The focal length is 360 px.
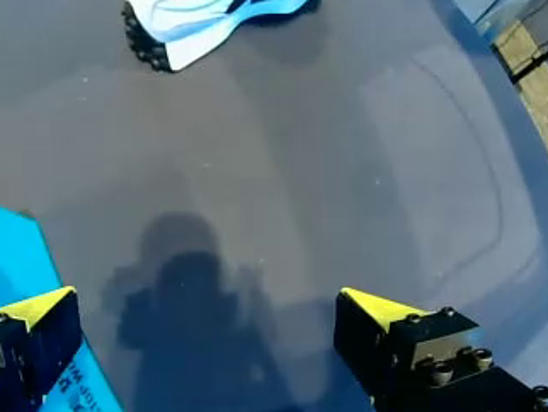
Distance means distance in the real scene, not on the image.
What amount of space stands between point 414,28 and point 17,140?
19.76 inches

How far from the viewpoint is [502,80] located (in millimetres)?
445

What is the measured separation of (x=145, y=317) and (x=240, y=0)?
31.0 cm

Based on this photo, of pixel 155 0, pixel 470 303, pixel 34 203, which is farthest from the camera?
pixel 470 303

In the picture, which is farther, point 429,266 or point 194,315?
point 429,266

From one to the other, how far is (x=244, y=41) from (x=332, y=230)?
0.716ft

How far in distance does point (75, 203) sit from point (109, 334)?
0.124 meters

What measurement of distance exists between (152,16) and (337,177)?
0.231 metres

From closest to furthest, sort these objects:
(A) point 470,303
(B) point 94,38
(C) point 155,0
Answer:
(C) point 155,0 → (B) point 94,38 → (A) point 470,303

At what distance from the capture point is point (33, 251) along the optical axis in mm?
247

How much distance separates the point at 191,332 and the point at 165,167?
0.497 ft

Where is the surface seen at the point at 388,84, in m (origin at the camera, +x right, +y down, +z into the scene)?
(0.139, -0.136, 0.390)

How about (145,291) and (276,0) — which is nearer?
(145,291)

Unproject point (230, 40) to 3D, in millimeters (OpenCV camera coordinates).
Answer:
(-43, -178, 356)

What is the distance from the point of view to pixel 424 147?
15.13 inches

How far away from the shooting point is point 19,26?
305mm

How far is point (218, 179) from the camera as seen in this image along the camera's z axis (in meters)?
0.326

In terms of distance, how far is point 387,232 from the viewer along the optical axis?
1.163 ft

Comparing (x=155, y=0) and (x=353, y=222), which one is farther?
(x=353, y=222)

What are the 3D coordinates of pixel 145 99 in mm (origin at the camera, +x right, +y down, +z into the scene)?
(-124, -103, 324)

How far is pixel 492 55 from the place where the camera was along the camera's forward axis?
451 mm

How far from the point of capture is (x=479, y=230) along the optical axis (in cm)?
38.3

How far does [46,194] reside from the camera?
0.939 feet
